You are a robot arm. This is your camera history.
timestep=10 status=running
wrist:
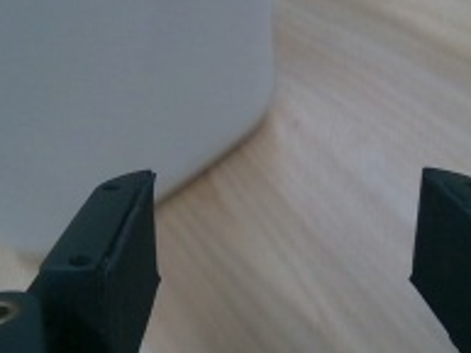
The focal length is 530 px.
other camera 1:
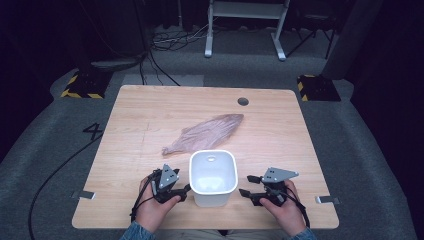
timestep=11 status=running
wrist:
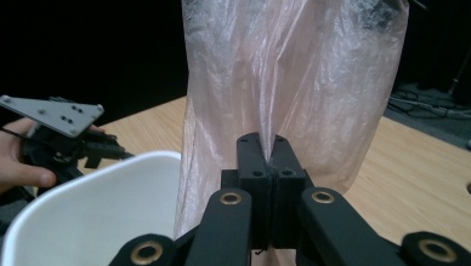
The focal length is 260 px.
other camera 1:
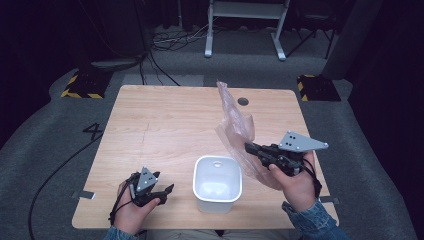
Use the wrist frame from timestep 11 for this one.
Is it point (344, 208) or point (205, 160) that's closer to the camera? point (344, 208)
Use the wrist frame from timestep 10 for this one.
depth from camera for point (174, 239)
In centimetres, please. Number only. 15.7
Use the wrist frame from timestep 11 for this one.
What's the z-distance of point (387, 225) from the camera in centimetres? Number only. 33.1
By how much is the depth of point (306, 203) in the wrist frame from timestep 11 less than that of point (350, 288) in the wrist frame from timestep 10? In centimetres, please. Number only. 7.3
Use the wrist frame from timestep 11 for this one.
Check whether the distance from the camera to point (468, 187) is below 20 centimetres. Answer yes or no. No
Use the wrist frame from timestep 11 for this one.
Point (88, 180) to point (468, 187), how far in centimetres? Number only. 48.0
